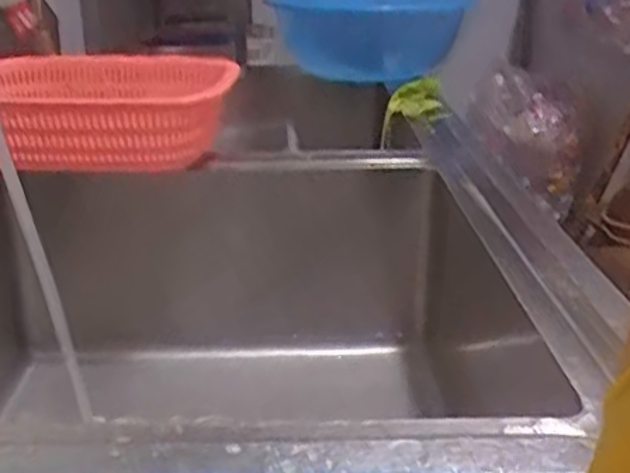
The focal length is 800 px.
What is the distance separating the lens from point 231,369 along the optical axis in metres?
0.979

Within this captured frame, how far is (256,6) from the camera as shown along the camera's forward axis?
2.748m

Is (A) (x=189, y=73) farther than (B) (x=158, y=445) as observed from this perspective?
Yes

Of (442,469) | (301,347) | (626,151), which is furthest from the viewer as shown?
(626,151)

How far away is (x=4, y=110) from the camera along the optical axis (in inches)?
33.92

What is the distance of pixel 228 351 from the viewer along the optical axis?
100.9 cm

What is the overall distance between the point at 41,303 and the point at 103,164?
19.6 cm

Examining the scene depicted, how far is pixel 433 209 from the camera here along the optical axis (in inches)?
39.01

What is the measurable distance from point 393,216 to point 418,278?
3.40 inches

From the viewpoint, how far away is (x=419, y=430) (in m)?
0.447

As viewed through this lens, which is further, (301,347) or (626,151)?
(626,151)

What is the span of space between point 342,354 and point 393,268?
125 millimetres

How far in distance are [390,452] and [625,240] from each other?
6.759 ft

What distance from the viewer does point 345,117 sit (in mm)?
1661

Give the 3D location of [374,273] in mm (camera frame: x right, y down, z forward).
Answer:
(75, 47, 1015)

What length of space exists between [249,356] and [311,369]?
0.257ft

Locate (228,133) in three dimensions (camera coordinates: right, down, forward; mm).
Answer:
(-144, -172, 1330)

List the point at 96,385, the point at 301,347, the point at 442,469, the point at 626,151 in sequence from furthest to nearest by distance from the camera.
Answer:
the point at 626,151 > the point at 301,347 > the point at 96,385 > the point at 442,469

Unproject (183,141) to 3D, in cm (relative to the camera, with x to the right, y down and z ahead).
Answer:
(-15.4, -11.1, 93.6)

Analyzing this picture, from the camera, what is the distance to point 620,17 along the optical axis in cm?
232.6

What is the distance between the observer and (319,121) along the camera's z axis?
5.216 feet

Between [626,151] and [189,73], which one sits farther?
[626,151]

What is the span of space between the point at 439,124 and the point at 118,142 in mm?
509
